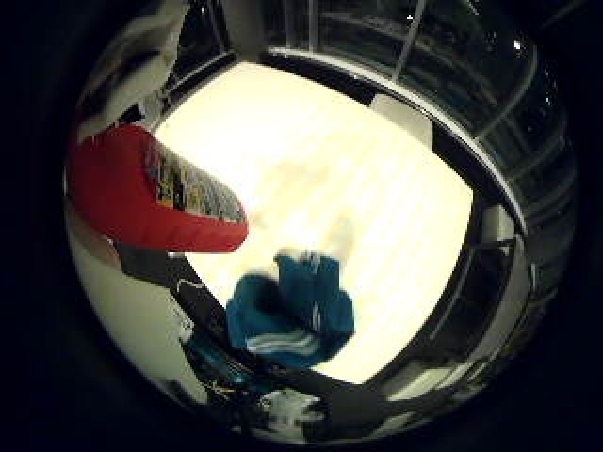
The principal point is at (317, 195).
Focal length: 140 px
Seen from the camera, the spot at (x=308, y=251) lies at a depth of 37.0 centimetres.
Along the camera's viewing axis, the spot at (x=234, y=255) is 35.2 centimetres out.
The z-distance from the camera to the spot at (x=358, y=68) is 139.3 centimetres.
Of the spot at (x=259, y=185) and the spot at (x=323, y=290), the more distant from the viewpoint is the spot at (x=259, y=185).
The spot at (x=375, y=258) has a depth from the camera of 36.7 centimetres.
